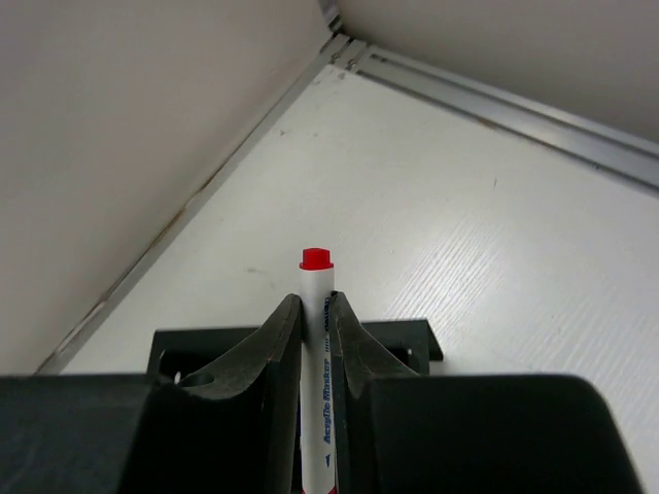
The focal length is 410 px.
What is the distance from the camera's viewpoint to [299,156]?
0.485m

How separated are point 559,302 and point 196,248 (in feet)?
1.251

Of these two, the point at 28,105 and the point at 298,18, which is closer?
the point at 28,105

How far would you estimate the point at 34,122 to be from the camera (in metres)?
0.348

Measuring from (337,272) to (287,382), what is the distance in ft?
1.032

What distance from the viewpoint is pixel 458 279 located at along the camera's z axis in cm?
36.8

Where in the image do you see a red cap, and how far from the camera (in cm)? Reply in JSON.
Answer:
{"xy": [316, 259], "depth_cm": 14.4}

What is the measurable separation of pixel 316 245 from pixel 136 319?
23.1cm

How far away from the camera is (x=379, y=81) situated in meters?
0.507

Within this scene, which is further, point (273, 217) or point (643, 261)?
point (273, 217)

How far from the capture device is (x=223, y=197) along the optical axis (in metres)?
0.498

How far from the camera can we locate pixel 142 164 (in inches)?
17.57

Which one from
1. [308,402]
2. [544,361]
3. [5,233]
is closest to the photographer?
[308,402]

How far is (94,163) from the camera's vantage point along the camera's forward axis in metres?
0.405

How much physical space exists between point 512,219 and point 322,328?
291 millimetres

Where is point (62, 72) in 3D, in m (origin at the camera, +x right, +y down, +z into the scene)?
(-0.230, -0.152, 0.343)

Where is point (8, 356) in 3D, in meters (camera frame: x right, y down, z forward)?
(-0.358, 0.118, 0.446)

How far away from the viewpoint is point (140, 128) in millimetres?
422
